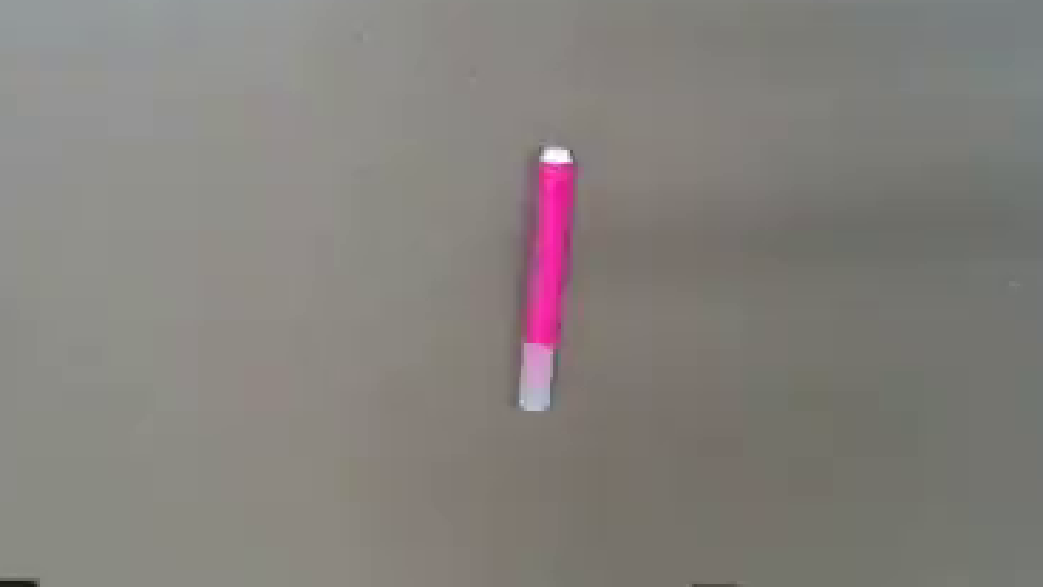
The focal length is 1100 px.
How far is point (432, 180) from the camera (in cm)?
53.7
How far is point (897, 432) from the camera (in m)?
0.56
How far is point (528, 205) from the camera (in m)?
0.54
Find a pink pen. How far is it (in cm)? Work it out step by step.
Position in the image: (542, 336)
Edge pixels: (535, 412), (558, 150)
Size in pixels = √((558 - 535)² + (412 - 150)²) = 263 px
Real size ≈ 13.4 cm
Distance = focal length × real size / size in pixels = 1100 × 13.4 / 263 = 56.0 cm
